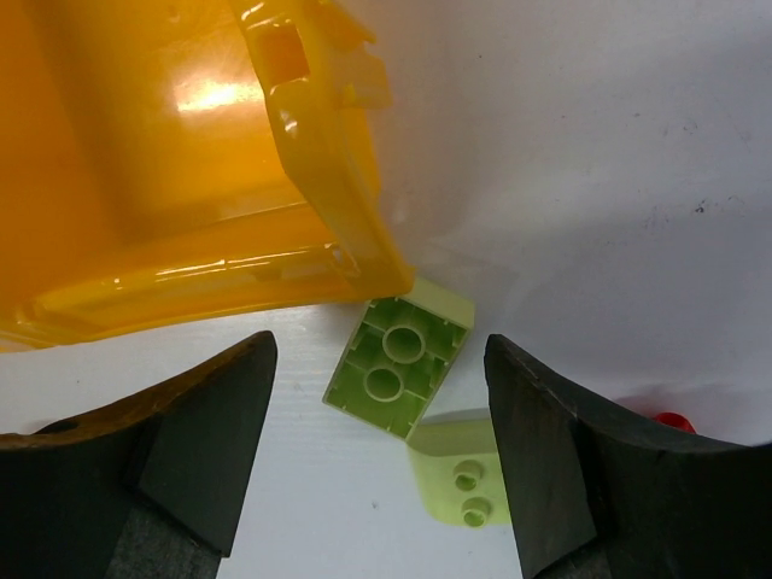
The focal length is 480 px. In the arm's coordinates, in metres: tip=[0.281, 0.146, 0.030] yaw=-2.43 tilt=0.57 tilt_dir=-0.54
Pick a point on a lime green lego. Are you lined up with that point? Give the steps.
Lime green lego: pixel (408, 338)
Spot straight below the gripper: (378, 345)
Error right in the picture ≈ 0.010 m
Error up in the picture ≈ 0.004 m
Picture right, in the arm's axes = (cos(yaw), sin(yaw)) = (cos(-2.43), sin(-2.43)) = (-0.757, -0.653)
Picture up, in the arm's axes = (-sin(yaw), cos(yaw)) = (0.653, -0.757)
Move = error right · picture right + error up · picture up = 0.010 · (-0.757, -0.653) + 0.004 · (0.653, -0.757) = (-0.005, -0.010) m
Goal = tip + move = (0.281, 0.146) + (-0.005, -0.010) = (0.276, 0.136) m
Length of the move = √((-0.005)² + (-0.010)²) = 0.011 m
Lined up (within 0.02 m)? 0.011 < 0.02, so yes
